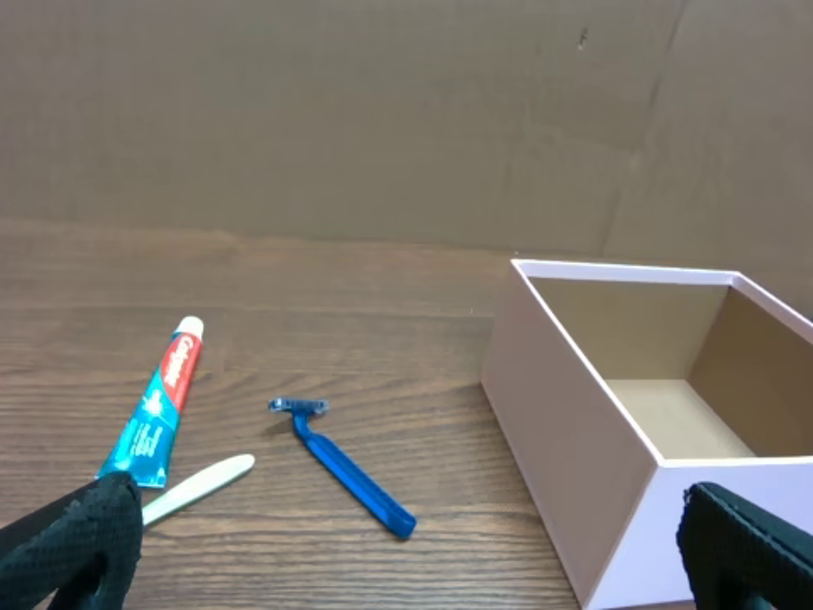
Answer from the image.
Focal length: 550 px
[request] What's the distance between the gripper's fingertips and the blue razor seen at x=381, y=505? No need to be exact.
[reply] around 21 cm
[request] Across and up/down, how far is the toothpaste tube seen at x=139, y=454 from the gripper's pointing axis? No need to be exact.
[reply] left: 15 cm and down: 13 cm
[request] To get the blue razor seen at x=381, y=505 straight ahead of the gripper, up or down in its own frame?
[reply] down
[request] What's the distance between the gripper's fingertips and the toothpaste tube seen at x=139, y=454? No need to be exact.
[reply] around 25 cm
